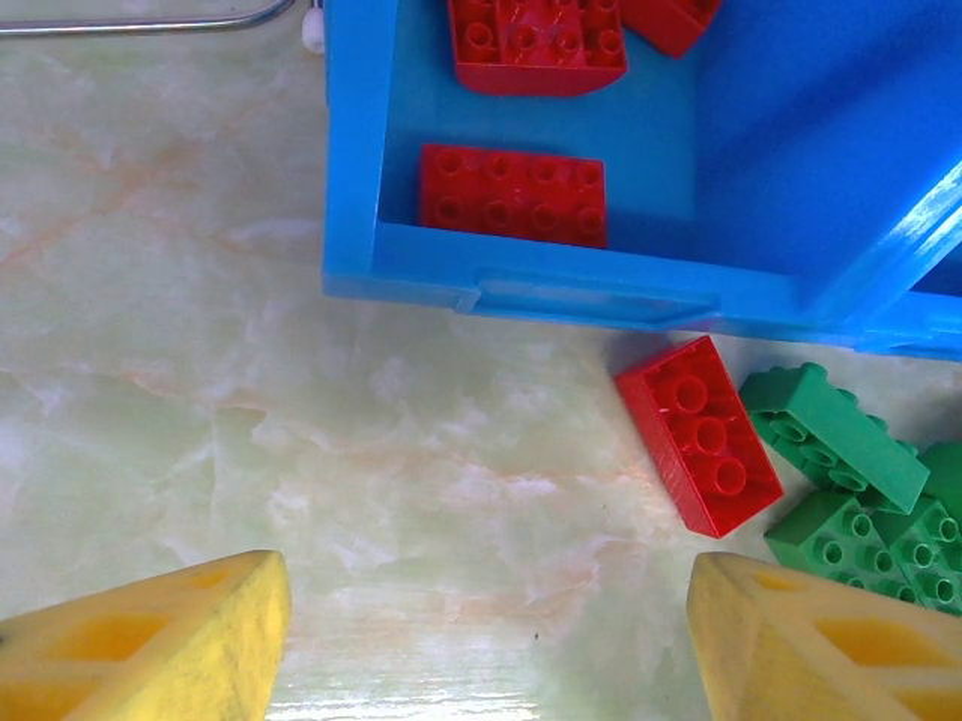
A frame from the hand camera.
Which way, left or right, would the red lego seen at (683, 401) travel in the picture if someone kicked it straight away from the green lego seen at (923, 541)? left
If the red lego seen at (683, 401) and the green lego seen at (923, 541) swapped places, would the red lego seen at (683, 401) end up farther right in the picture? yes
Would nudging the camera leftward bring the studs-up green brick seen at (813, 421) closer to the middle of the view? no
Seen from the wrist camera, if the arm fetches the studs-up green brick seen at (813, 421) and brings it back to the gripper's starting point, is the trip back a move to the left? yes
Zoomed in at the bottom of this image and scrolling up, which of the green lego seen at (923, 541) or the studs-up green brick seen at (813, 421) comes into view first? the green lego
